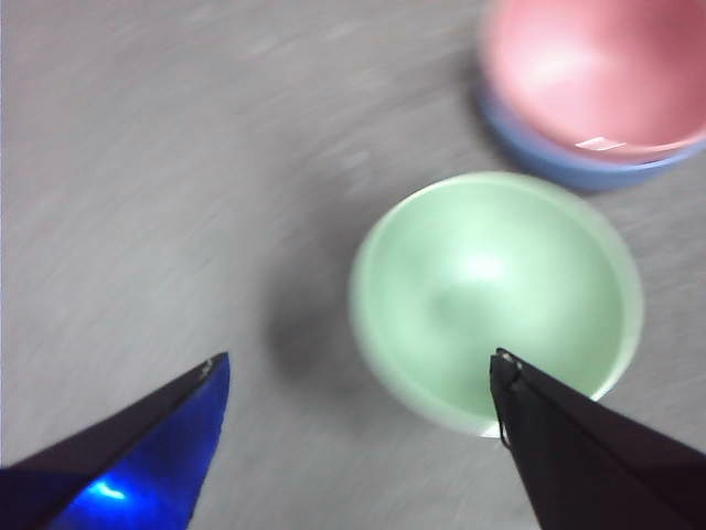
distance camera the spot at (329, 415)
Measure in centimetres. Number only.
33.6
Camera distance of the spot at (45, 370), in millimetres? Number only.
373
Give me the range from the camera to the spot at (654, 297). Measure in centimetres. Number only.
34.0
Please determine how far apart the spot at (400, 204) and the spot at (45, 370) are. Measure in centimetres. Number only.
29.0
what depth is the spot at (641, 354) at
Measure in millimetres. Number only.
327
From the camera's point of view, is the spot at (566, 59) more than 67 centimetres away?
No.
